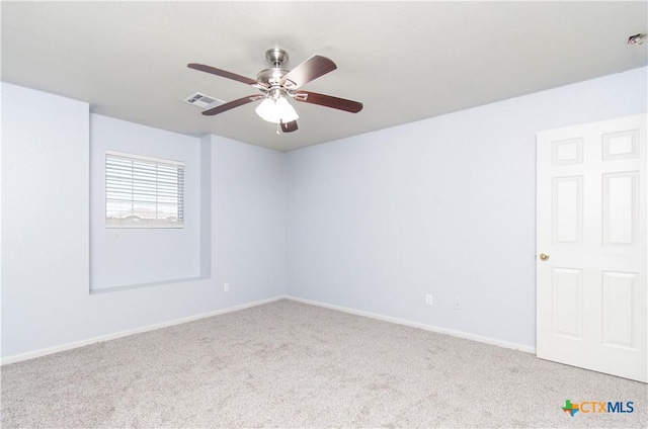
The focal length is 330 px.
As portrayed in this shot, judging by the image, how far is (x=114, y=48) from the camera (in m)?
2.33

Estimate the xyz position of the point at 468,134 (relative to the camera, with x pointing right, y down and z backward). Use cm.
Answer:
(154, -86, -355)

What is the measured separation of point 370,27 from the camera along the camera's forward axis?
2100mm

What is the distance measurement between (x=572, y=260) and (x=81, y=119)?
4791 mm

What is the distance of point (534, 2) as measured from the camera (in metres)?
1.88

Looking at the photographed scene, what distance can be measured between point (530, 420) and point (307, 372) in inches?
61.2

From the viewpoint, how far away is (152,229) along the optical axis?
14.0 feet

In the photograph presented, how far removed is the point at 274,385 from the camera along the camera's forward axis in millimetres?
2490

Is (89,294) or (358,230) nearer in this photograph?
(89,294)

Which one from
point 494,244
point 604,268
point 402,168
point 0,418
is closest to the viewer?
point 0,418

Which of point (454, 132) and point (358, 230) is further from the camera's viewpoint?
point (358, 230)

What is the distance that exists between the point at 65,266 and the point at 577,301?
15.4 feet

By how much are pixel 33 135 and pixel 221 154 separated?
6.73 ft

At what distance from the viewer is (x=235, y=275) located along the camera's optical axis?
4805 mm

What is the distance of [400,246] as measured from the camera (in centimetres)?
410

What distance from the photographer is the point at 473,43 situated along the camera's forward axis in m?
2.28

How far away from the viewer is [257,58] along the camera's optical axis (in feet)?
8.04

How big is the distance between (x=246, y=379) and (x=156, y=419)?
680mm

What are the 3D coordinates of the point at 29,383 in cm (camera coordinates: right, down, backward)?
(-223, 128, -252)

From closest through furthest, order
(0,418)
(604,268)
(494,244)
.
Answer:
(0,418) < (604,268) < (494,244)

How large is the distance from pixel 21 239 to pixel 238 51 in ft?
8.52

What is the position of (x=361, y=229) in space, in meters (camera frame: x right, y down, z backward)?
(0.51, 0.20, -4.50)

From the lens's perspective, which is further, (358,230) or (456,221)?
(358,230)
